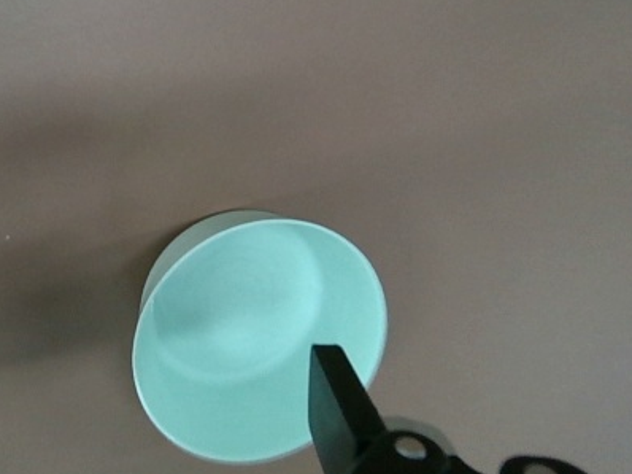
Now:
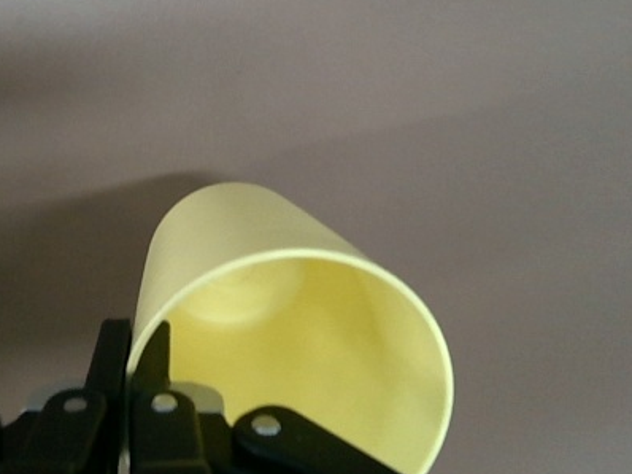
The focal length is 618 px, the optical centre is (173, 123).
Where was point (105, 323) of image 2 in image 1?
on the gripper
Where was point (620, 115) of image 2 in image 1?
out of view
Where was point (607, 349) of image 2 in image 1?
out of view
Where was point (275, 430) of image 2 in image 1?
on the gripper
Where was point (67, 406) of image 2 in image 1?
on the gripper
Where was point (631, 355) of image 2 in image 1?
out of view
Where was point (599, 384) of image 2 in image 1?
out of view
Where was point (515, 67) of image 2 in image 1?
out of view
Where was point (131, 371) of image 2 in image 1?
on the gripper
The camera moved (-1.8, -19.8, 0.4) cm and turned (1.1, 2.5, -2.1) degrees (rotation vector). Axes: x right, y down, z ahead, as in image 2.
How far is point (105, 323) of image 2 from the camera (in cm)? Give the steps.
Same point in image 1: it moves with the camera, so can't triangulate
Estimated depth ≈ 15.7 cm
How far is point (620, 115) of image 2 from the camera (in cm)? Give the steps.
Same point in image 1: out of view, so can't triangulate
Estimated depth ≈ 29.4 cm
